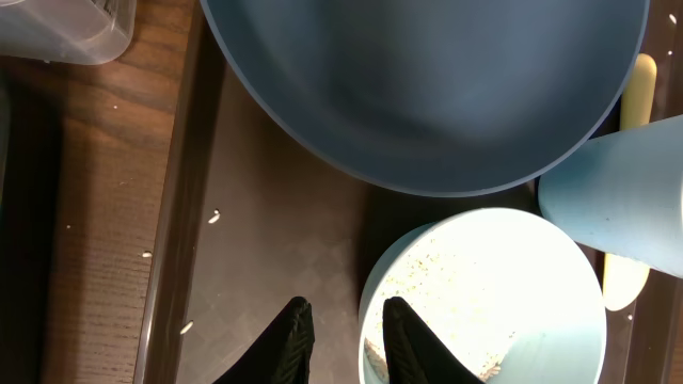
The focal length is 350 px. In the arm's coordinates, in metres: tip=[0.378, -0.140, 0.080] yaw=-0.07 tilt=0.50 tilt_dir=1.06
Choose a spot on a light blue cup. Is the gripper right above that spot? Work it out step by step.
Light blue cup: pixel (610, 192)
Spot straight below the gripper: (303, 255)
Gap right in the picture: about 0.128 m
Gap up in the picture: about 0.034 m
Picture right, in the arm's axes = (cos(yaw), sin(yaw)) = (cos(-0.07), sin(-0.07)) = (0.998, -0.070)
Picture up, in the arm's axes = (-sin(yaw), cos(yaw)) = (0.070, 0.998)
Move = gap right * picture right + gap up * picture up = 0.128 * (0.998, -0.070) + 0.034 * (0.070, 0.998) = (0.130, 0.025) m
Goal = tip + move = (0.378, -0.140) + (0.130, 0.025) = (0.508, -0.115) m
Distance to move = sqrt(0.130^2 + 0.025^2) = 0.132 m
Lined up (within 0.02 m)? 0.132 >= 0.02, so no
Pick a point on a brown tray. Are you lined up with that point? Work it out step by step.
Brown tray: pixel (306, 227)
Spot straight below the gripper: (303, 255)
Gap right in the picture: about 0.001 m
Gap up in the picture: about 0.015 m
Picture right, in the arm's axes = (cos(yaw), sin(yaw)) = (cos(-0.07), sin(-0.07)) = (0.998, -0.070)
Picture up, in the arm's axes = (-sin(yaw), cos(yaw)) = (0.070, 0.998)
Move = gap right * picture right + gap up * picture up = 0.001 * (0.998, -0.070) + 0.015 * (0.070, 0.998) = (0.002, 0.015) m
Goal = tip + move = (0.378, -0.140) + (0.002, 0.015) = (0.380, -0.125) m
Distance to move = sqrt(0.002^2 + 0.015^2) = 0.015 m
Lined up (within 0.02 m)? 0.015 < 0.02, so yes
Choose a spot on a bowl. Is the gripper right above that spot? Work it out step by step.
Bowl: pixel (539, 277)
Spot straight below the gripper: (303, 255)
Gap right in the picture: about 0.118 m
Gap up in the picture: about -0.010 m
Picture right, in the arm's axes = (cos(yaw), sin(yaw)) = (cos(-0.07), sin(-0.07)) = (0.998, -0.070)
Picture up, in the arm's axes = (-sin(yaw), cos(yaw)) = (0.070, 0.998)
Move = gap right * picture right + gap up * picture up = 0.118 * (0.998, -0.070) + (-0.010) * (0.070, 0.998) = (0.117, -0.018) m
Goal = tip + move = (0.378, -0.140) + (0.117, -0.018) = (0.495, -0.158) m
Distance to move = sqrt(0.117^2 + (-0.018)^2) = 0.118 m
Lined up (within 0.02 m)? 0.118 >= 0.02, so no
